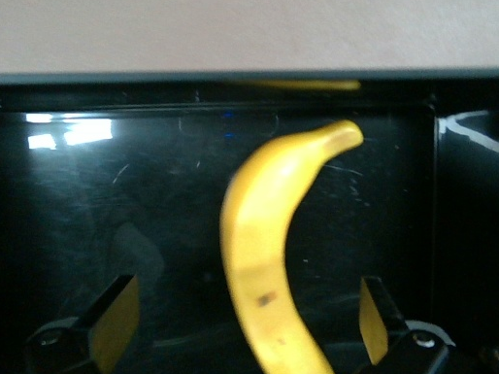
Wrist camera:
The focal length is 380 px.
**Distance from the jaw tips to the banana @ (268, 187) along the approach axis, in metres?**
0.044 m.

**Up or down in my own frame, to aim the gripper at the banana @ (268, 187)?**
Up.

